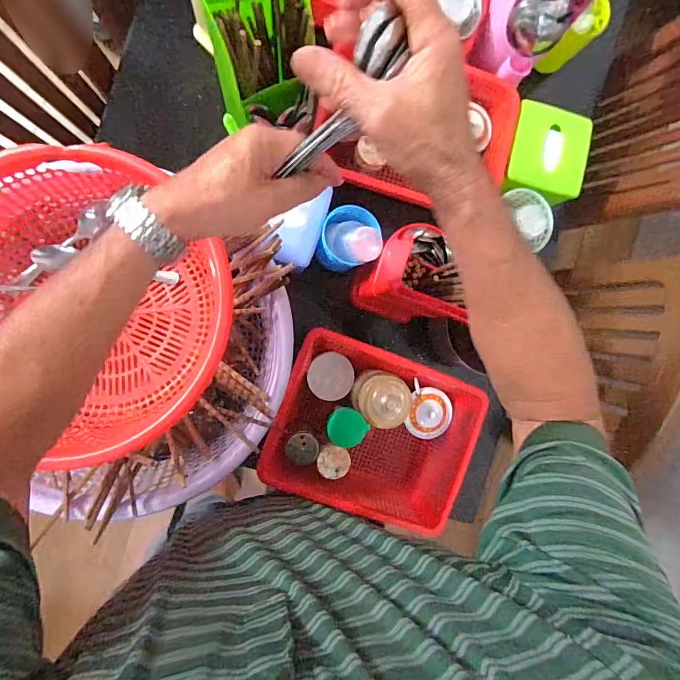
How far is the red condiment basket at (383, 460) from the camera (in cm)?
69.1
